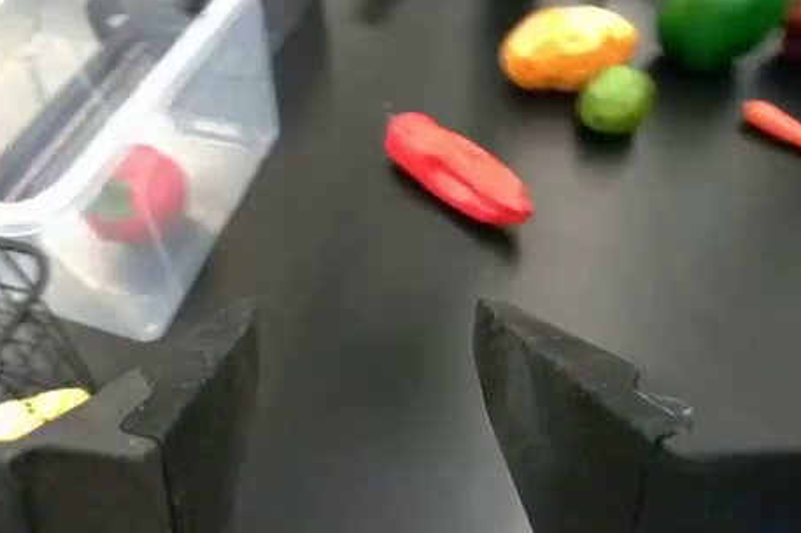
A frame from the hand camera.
- The red fruit @ <139, 190>: still ahead of the fingertips after they advance 10 cm in the direction they face? Write 1 for yes and 0 for no.
- 1
- Operator check: the red fruit @ <139, 190> left or right of TCP?
- left
